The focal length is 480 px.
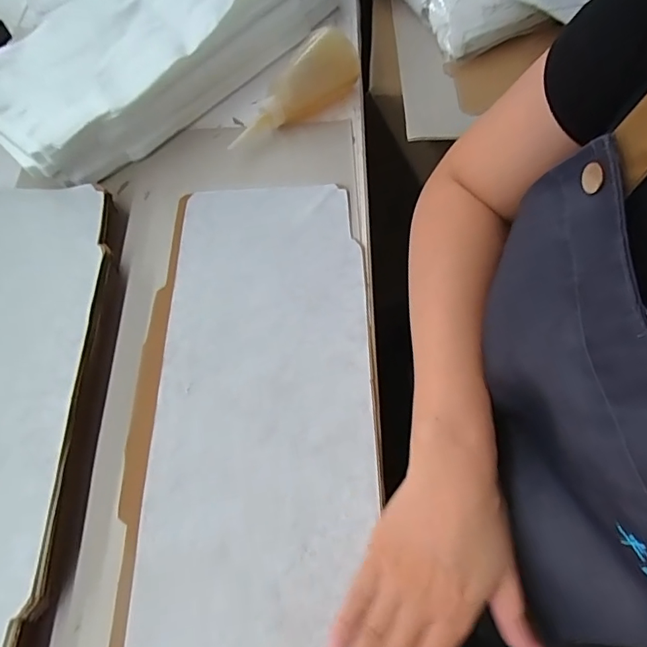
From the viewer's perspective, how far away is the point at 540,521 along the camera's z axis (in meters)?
0.31

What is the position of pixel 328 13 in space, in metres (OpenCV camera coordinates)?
(0.006, -0.404, 0.623)

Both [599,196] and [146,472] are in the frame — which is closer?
[599,196]

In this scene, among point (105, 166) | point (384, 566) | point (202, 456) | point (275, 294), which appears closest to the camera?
point (384, 566)

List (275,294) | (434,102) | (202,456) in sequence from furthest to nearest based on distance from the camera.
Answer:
(434,102)
(275,294)
(202,456)

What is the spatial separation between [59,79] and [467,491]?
1.718ft

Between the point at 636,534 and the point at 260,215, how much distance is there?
14.97 inches

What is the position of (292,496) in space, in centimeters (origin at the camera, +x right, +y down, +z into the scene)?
(-2.3, 12.8, 36.1)

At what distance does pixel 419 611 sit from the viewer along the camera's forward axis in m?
0.30

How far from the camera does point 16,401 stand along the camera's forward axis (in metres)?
0.37

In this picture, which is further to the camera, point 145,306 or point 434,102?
point 434,102

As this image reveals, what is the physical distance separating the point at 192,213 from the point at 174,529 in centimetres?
28.6

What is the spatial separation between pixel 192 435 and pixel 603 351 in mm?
287

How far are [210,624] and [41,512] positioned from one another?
0.467 ft

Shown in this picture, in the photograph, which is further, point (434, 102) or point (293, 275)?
point (434, 102)

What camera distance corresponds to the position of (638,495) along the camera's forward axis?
0.23 m

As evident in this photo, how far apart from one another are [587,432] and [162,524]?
288mm

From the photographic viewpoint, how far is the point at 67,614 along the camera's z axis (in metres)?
0.33

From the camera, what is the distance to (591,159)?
9.41 inches

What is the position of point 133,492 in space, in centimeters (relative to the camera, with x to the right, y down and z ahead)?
(-14.4, 12.8, 37.0)

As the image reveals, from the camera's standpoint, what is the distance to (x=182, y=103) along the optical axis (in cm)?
51.9

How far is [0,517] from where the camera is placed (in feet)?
1.13

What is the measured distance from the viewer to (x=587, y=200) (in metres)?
0.24
